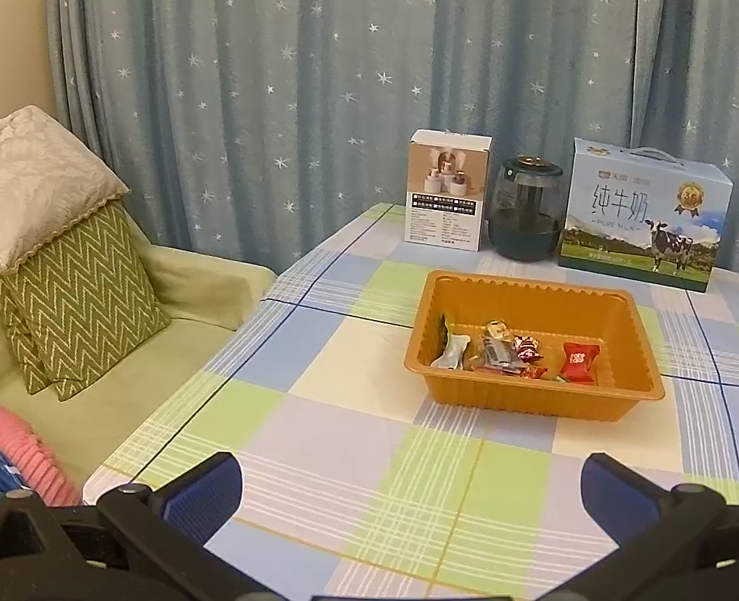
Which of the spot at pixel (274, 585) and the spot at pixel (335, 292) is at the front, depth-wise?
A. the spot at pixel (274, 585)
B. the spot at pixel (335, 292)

A

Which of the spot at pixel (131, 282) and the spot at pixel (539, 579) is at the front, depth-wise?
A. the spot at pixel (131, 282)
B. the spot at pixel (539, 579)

B

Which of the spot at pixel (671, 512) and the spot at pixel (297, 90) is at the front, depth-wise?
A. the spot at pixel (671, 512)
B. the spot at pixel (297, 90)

A

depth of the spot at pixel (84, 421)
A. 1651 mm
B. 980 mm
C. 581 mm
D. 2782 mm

B

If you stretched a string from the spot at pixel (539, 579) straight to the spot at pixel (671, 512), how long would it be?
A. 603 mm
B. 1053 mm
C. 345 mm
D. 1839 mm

C

